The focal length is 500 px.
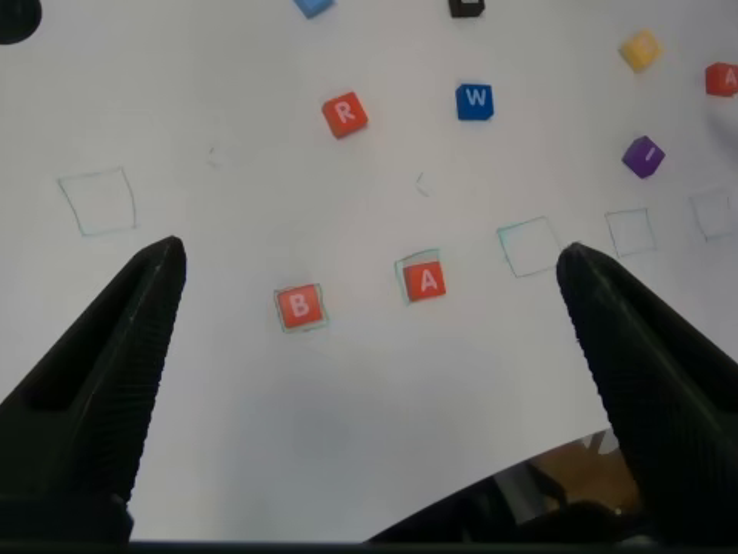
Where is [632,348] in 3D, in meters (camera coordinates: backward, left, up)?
(-0.095, -0.048, -0.013)

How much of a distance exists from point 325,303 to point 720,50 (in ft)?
1.762

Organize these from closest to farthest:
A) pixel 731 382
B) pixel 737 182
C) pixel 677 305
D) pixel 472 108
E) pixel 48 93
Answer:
pixel 731 382
pixel 48 93
pixel 472 108
pixel 677 305
pixel 737 182

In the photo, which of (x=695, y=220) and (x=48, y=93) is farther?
(x=695, y=220)

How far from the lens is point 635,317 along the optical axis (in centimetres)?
9.8

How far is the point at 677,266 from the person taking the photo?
535 millimetres

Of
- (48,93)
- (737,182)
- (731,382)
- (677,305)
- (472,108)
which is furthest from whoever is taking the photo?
(737,182)

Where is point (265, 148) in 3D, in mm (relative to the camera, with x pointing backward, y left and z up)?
(-419, 89, 110)

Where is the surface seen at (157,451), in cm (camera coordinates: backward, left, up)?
(-37.0, 16.3, -13.4)

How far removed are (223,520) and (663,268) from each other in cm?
48.2

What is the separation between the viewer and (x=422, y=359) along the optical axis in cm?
44.2

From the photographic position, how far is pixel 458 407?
44.7 centimetres

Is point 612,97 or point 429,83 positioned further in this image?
point 612,97

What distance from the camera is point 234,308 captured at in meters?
0.398

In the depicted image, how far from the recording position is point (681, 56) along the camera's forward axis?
0.567 metres

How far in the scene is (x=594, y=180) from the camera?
0.515 metres

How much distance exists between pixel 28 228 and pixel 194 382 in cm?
17.4

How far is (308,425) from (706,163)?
19.83 inches

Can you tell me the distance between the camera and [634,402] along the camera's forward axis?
0.095 metres

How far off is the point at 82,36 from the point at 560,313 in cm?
48.6

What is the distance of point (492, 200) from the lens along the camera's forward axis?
1.570 ft

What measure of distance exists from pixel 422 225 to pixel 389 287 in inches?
2.54
